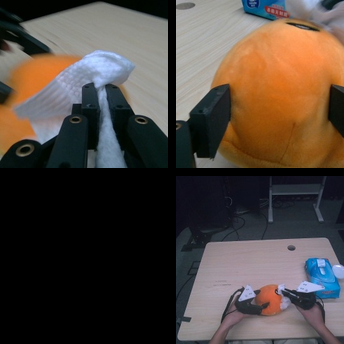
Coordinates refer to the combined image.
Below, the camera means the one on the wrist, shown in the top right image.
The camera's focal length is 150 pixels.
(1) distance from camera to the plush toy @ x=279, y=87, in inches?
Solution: Close to 3.4 inches.
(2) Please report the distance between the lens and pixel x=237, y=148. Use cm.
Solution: I'd say 9.3 centimeters.
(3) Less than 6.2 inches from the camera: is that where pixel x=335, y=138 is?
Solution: yes
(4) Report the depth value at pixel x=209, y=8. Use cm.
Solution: Close to 38.6 centimeters.
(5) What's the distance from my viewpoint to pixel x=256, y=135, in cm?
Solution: The depth is 8.8 centimeters.
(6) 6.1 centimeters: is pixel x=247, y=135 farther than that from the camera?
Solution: yes
